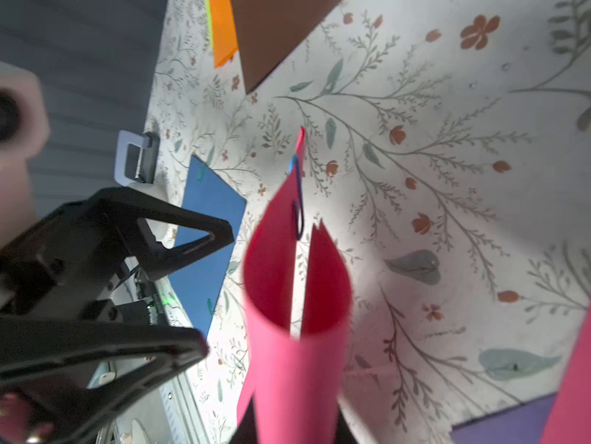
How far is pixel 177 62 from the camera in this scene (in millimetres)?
399

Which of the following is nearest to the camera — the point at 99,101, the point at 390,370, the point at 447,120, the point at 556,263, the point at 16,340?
the point at 16,340

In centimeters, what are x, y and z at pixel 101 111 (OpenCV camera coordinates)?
(-39.8, -21.0, 50.5)

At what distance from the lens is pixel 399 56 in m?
0.159

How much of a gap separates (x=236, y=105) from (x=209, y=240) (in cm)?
17.5

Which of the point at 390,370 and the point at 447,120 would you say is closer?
the point at 447,120

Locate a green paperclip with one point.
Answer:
(200, 175)

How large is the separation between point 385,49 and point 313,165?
8.9 cm

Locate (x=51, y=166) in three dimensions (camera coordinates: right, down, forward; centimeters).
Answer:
(-50.4, -10.7, 51.1)

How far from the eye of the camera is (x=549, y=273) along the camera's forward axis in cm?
11.4

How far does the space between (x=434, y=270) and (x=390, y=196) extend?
49mm

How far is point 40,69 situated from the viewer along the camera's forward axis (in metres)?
0.422

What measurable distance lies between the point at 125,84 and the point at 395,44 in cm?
55.6

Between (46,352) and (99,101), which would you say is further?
(99,101)

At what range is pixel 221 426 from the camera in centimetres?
31.6

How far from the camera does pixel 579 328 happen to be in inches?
4.26

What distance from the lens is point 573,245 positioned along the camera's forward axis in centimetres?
10.9

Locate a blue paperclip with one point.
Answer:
(297,192)

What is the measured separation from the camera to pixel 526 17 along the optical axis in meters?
0.117
